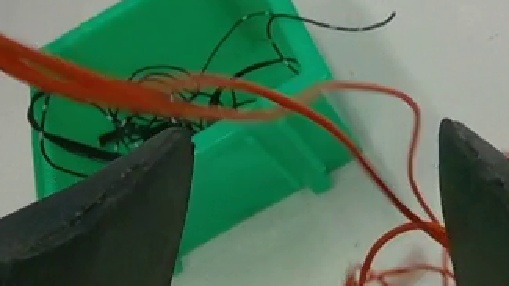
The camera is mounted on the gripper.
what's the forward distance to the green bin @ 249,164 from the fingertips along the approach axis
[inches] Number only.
2.4

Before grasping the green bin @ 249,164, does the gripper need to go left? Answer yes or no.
Yes.

